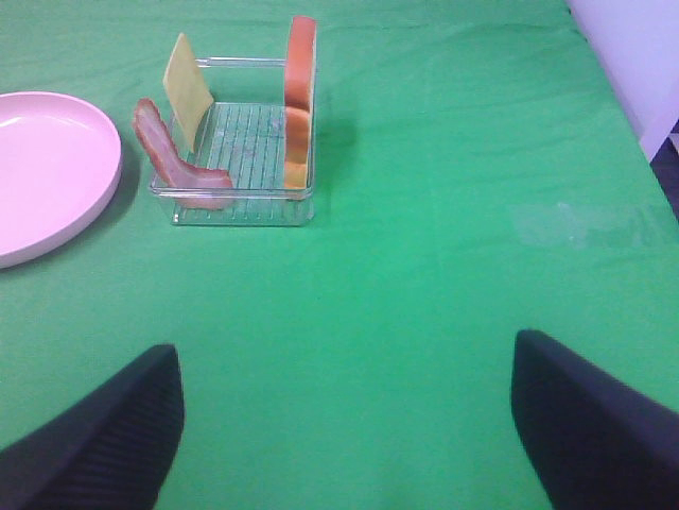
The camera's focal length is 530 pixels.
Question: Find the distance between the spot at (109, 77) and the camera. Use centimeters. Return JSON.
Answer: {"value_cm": 58.3}

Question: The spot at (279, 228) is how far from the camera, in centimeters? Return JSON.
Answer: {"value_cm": 45.5}

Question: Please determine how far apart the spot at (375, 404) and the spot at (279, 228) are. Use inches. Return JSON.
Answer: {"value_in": 6.7}

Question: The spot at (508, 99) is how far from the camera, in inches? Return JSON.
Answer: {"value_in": 22.8}

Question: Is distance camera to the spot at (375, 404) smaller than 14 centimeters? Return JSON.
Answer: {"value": false}

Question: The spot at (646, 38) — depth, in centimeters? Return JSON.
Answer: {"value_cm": 54.7}

